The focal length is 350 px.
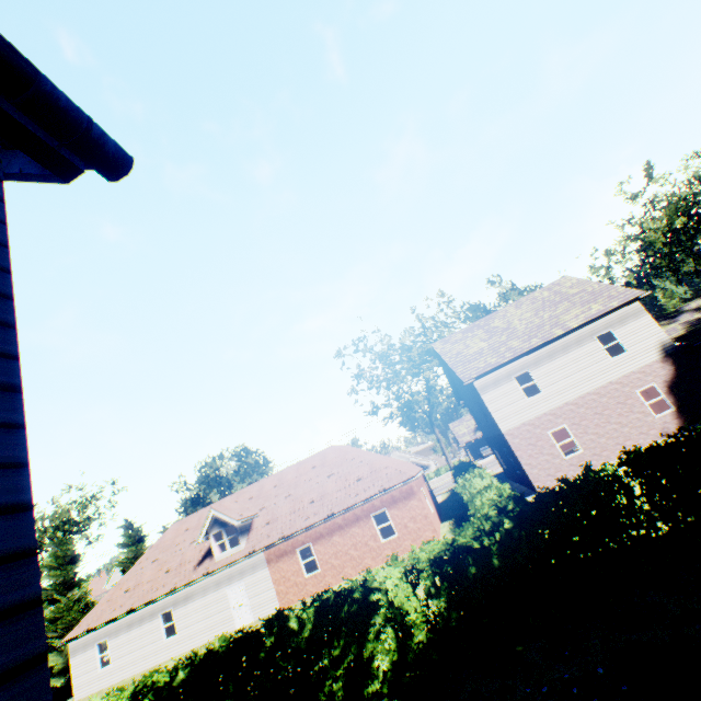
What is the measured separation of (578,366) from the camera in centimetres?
1980

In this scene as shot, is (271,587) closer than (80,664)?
Yes

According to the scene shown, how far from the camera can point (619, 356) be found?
19422mm

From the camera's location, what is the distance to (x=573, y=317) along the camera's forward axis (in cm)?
2106

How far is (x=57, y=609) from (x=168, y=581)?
9.31 metres

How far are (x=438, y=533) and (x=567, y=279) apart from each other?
19761 millimetres

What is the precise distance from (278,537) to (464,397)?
16731mm

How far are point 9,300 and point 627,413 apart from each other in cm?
2381

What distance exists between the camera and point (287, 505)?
77.4 ft

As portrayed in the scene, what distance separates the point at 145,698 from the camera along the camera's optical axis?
28.3ft

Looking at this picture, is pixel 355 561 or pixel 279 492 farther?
pixel 279 492

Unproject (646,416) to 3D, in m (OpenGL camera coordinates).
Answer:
(15.53, -3.47, -18.38)

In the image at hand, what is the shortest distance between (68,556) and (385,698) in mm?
30949

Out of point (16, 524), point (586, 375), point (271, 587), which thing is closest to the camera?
point (16, 524)

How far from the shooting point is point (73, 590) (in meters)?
26.3

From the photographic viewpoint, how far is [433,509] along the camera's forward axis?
22844mm

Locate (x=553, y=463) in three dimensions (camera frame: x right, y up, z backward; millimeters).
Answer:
(10933, -6100, -18859)

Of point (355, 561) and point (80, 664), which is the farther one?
point (80, 664)

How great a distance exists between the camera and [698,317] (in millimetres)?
20516

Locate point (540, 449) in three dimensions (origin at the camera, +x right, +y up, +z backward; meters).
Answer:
(10.40, -5.43, -19.19)

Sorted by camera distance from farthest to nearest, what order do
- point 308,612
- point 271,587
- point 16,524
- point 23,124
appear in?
point 271,587 > point 308,612 > point 23,124 > point 16,524

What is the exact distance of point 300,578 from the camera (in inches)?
808

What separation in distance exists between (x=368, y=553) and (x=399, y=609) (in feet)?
43.4
